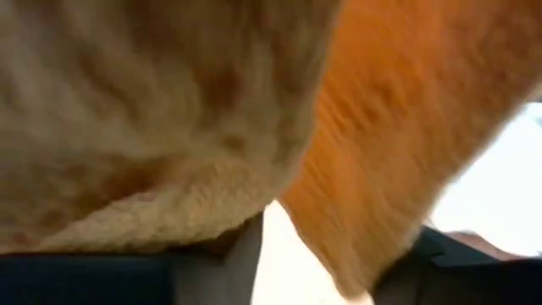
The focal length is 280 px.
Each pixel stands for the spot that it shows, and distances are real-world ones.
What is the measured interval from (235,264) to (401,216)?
0.142 feet

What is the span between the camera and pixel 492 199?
22.9cm

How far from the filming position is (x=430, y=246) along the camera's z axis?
0.06m

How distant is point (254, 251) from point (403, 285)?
0.04 metres

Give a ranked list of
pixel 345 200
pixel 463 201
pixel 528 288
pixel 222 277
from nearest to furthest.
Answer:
pixel 528 288, pixel 222 277, pixel 345 200, pixel 463 201

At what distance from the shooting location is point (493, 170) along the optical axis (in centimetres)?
25.4

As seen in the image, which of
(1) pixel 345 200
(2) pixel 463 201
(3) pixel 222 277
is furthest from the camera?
(2) pixel 463 201

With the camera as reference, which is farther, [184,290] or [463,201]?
[463,201]

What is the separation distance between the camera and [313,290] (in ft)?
0.65

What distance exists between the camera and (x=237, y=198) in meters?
0.07

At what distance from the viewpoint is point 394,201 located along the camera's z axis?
7.0 centimetres

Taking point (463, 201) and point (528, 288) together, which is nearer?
point (528, 288)

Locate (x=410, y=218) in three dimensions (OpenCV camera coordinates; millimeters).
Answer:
(35, 16, 69)

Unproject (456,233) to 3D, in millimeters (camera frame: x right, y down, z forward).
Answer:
(141, 61, 210)

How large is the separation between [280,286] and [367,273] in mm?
137

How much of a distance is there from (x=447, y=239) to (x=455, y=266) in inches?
0.63

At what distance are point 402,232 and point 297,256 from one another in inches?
6.36

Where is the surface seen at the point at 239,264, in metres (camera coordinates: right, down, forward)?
(-0.009, 0.027, 0.068)

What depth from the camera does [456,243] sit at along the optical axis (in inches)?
2.42

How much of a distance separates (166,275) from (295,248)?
19.8 cm

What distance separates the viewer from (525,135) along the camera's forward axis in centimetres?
28.1

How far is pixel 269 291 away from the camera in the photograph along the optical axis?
0.20 meters

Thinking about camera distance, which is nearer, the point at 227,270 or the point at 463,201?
the point at 227,270
